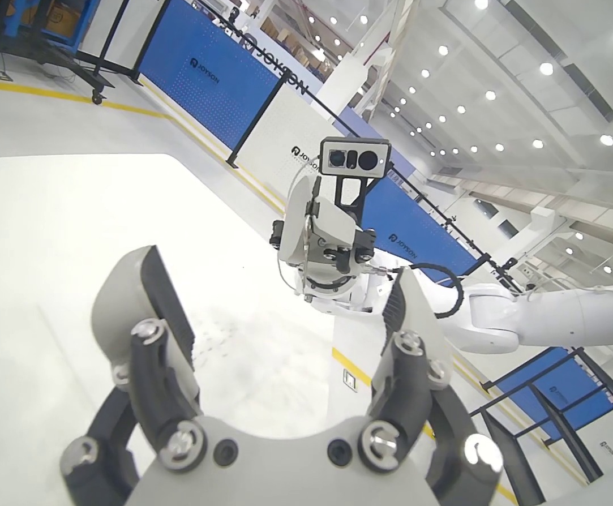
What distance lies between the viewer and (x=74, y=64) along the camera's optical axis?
181.0 centimetres

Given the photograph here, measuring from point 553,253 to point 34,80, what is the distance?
763.4cm

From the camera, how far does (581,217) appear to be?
164.42 inches

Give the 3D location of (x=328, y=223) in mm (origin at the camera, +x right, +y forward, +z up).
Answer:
(14, 177, 19)

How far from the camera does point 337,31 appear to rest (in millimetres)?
5686

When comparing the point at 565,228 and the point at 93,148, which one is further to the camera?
the point at 565,228

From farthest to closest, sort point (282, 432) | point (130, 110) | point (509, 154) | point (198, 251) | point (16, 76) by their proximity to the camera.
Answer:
1. point (509, 154)
2. point (130, 110)
3. point (16, 76)
4. point (198, 251)
5. point (282, 432)

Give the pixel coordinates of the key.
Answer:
(307,233)

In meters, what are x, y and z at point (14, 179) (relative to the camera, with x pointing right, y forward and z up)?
(-0.370, 0.302, 0.095)

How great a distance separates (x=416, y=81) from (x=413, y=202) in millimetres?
4101

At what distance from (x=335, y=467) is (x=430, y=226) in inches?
132.73

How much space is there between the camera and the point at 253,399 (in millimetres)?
342

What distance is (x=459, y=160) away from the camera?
6.466 metres

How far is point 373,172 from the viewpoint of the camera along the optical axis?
0.881 feet

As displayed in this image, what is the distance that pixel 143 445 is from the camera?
0.723 feet

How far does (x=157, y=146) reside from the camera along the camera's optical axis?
2213 millimetres

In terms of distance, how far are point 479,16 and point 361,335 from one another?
4.356m

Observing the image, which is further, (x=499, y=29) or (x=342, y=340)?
(x=499, y=29)
